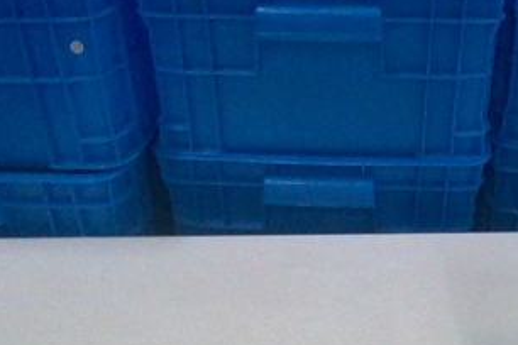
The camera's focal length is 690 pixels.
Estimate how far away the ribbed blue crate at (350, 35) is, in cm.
57.9
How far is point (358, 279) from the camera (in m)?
0.554
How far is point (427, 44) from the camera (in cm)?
57.2
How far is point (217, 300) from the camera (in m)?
0.531
